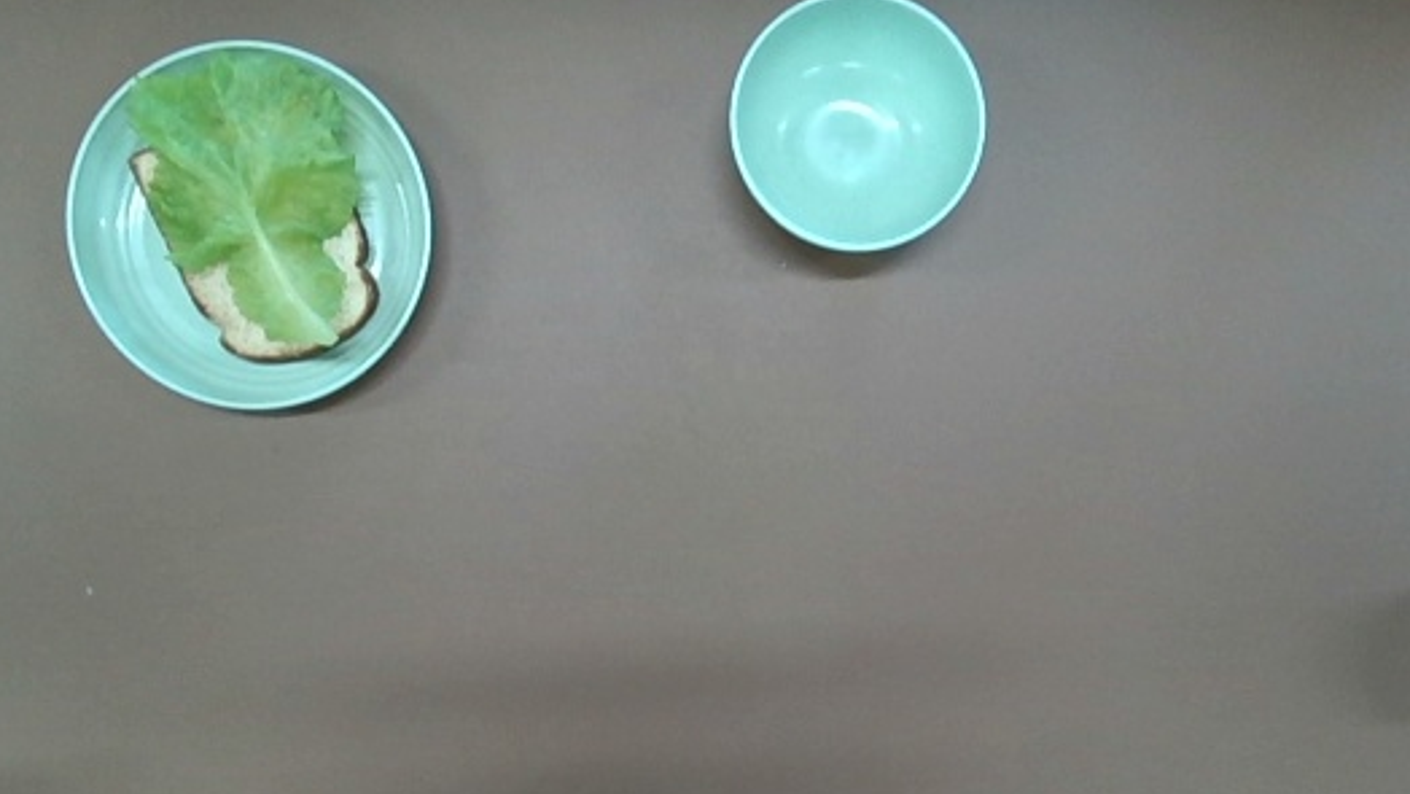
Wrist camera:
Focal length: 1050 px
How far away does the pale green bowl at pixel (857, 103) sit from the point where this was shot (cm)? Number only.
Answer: 58
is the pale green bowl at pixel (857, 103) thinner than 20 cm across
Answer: yes
